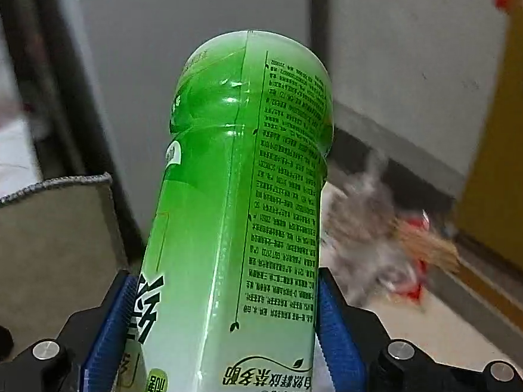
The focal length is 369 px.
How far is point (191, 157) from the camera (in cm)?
11.7
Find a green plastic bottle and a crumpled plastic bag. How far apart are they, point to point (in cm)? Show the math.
Green plastic bottle: at (241, 232), depth ≈ 10.0 cm
Crumpled plastic bag: at (378, 250), depth ≈ 67.3 cm
Offset in the image plane ≈ 32.7 cm
Depth offset = 67.3 - 10.0 = 57.3 cm
Straight-line distance = √(offset in the image plane² + depth offset²) = √(32.7² + 57.3²) = 66.0 cm
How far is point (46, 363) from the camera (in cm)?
7.0
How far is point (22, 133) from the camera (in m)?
0.437
